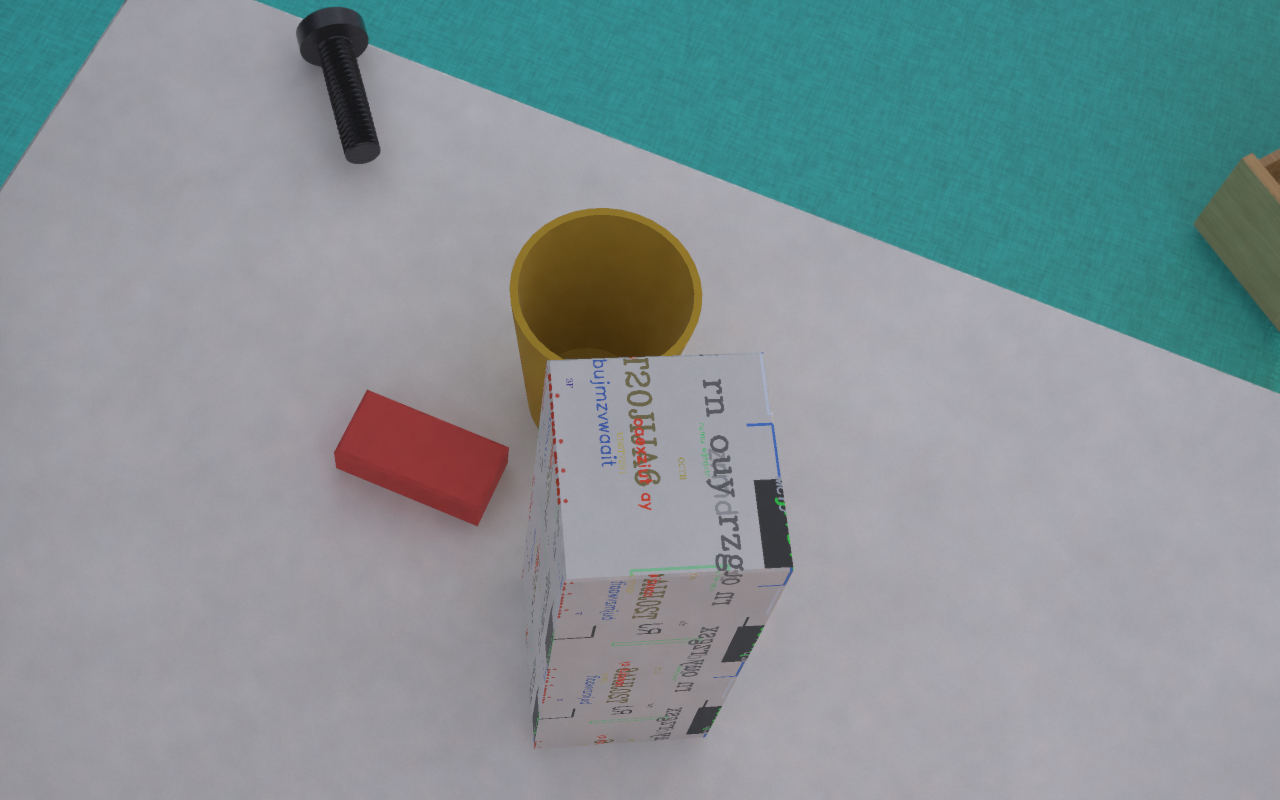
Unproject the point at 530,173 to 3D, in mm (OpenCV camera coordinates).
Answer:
(-48, -99, 772)

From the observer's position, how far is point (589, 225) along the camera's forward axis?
663mm

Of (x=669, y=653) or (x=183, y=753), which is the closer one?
(x=669, y=653)

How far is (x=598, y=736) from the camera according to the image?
0.66 meters

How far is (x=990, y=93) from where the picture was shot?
1598mm

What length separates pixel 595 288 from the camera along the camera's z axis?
0.70 m

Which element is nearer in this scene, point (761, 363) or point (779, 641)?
point (761, 363)

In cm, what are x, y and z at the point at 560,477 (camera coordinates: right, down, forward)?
(-2.3, 2.2, 50.6)

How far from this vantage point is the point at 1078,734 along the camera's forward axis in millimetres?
688

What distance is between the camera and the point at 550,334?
0.71 metres

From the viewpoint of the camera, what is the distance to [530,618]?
650 millimetres

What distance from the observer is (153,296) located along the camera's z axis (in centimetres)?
72.9

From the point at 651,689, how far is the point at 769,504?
121 millimetres

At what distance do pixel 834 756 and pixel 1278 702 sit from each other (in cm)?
18.3

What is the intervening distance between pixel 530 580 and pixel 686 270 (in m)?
0.13

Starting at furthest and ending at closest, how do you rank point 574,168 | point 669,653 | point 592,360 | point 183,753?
point 574,168, point 183,753, point 669,653, point 592,360

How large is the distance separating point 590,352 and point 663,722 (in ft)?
0.54
